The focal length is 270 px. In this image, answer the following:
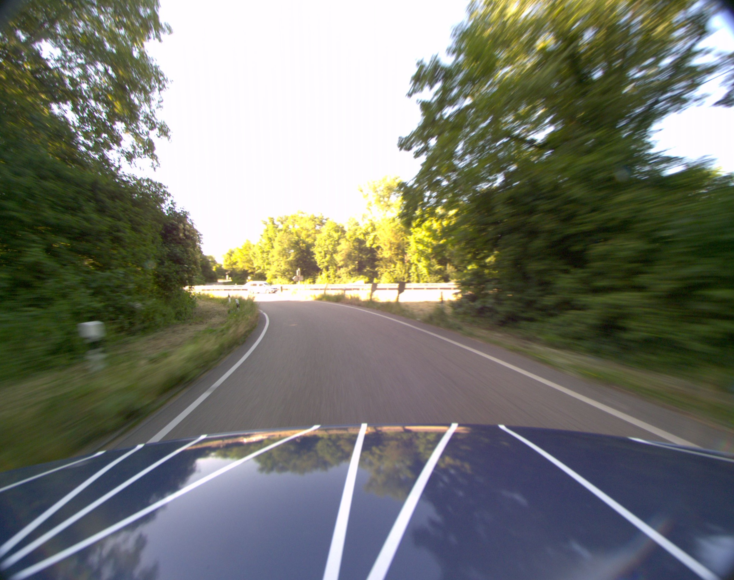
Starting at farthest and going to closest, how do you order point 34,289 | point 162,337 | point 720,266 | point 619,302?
point 162,337, point 34,289, point 619,302, point 720,266

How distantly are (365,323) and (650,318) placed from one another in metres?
8.28

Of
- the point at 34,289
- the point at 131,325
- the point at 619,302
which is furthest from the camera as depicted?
the point at 131,325

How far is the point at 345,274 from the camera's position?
6575cm

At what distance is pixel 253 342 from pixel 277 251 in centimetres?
6563

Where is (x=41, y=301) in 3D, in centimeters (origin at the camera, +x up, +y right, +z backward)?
(-29, -815, -662)

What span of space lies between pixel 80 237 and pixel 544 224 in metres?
13.3

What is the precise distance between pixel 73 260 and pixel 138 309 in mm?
2182

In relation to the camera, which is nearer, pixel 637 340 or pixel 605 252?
pixel 637 340

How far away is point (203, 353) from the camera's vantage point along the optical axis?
5.69m

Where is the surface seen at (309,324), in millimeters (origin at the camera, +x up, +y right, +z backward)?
(-1499, -2539, -11695)

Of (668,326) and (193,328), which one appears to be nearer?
(668,326)

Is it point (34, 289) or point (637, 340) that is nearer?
point (637, 340)

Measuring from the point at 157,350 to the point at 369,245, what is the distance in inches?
2358

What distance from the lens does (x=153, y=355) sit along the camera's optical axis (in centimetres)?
749

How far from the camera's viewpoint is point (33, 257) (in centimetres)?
672

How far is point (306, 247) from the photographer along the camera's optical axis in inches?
3053

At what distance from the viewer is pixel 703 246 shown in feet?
12.9

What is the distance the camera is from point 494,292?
8.06 meters

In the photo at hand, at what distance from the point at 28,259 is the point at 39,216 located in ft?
5.12

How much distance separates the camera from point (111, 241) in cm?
933

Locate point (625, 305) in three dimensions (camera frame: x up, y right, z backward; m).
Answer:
(-0.28, 4.79, -5.01)

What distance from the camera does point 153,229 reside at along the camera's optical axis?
11612 mm
